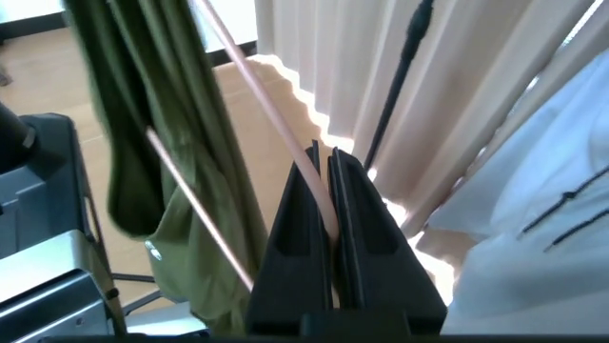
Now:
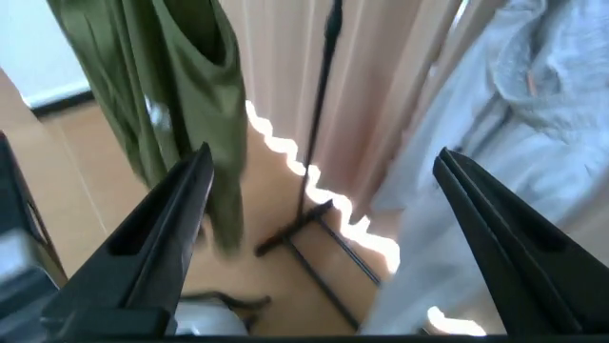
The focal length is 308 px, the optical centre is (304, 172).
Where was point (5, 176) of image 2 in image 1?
[67, 167]
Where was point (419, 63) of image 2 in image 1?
[518, 72]
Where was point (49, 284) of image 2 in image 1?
[95, 288]
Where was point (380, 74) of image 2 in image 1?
[463, 80]
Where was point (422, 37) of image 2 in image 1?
[529, 41]
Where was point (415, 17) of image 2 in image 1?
[522, 16]
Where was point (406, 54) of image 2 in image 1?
[502, 60]
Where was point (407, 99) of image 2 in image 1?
[495, 113]
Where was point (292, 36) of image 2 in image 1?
[365, 28]
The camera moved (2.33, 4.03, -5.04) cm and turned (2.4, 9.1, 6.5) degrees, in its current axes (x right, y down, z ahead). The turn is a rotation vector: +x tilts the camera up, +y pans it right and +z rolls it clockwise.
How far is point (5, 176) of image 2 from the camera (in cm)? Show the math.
Match in image 1: (67, 167)
Lens distortion: too large to triangulate
Depth by eye ≈ 37.6 cm
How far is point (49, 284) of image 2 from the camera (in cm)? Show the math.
Match in image 1: (95, 288)
Lens distortion: small
Corrected for the turn = (95, 288) rotated by (-2.4, -9.1, -6.5) degrees = (27, 349)
Shift in y = 349 − 284 = 65 px
Pixels from centre = 349 − 172 = 177 px
Depth = (focal length × move down − pixels from centre × move ahead) ÷ shift = (308 × 4.03 − 177 × (-5.04)) ÷ 65 = (1241.24 − (-892.08)) ÷ 65 = 2133.32 ÷ 65 = 32.8 cm
